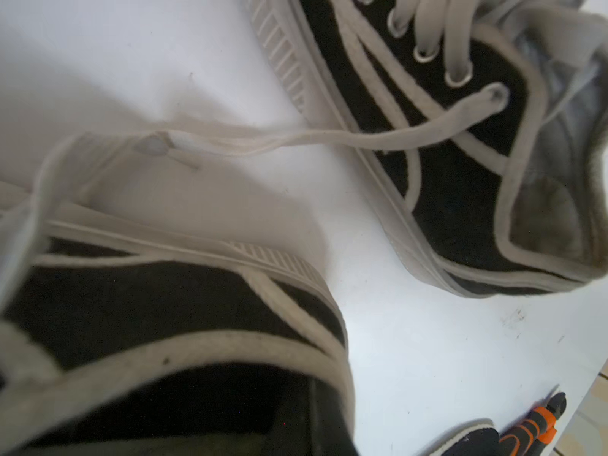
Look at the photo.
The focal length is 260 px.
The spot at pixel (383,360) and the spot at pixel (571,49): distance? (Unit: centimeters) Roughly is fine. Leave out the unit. 20
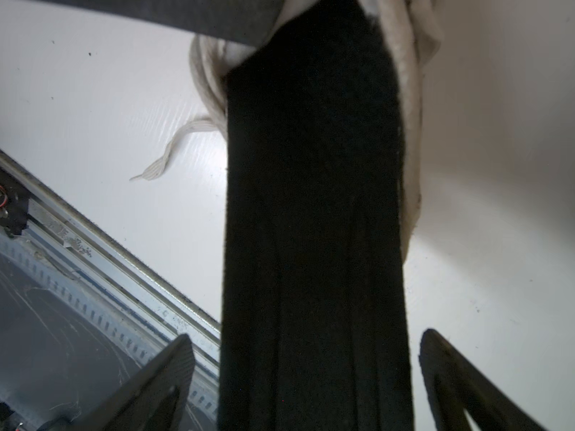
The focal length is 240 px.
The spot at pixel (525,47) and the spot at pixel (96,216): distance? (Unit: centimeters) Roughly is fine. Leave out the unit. 36
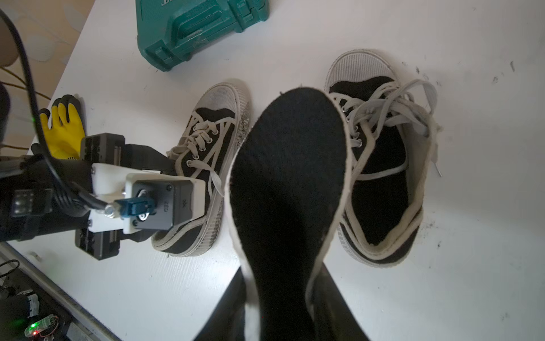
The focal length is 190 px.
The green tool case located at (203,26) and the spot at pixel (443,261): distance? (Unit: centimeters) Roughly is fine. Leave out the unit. 48
